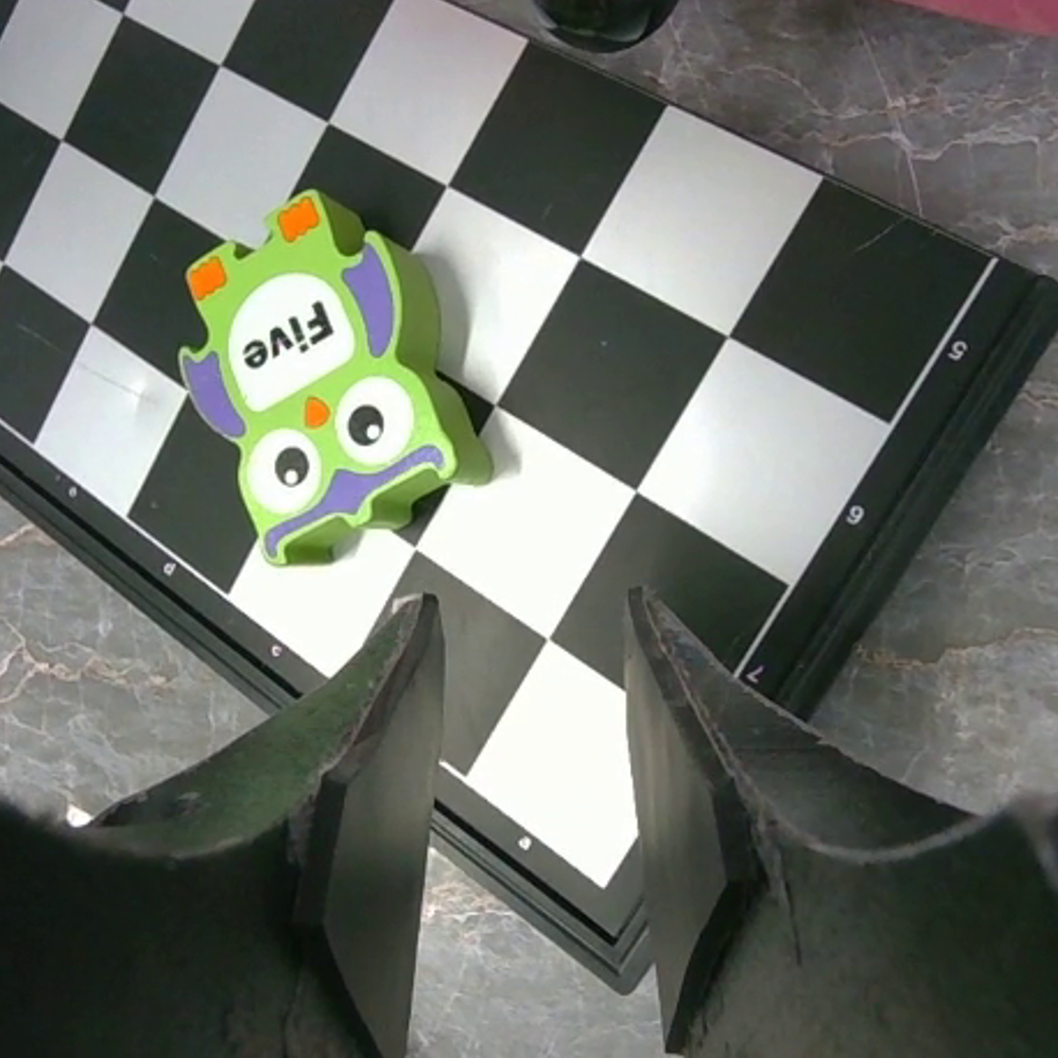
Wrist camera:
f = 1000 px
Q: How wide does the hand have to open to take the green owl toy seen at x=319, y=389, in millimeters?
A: 53 mm, roughly.
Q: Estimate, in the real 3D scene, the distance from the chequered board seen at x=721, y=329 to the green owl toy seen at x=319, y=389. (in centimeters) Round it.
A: About 8 cm apart.
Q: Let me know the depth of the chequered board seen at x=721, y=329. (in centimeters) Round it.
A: Maybe 20 cm.
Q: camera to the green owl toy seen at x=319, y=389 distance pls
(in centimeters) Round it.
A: 20 cm from the camera.
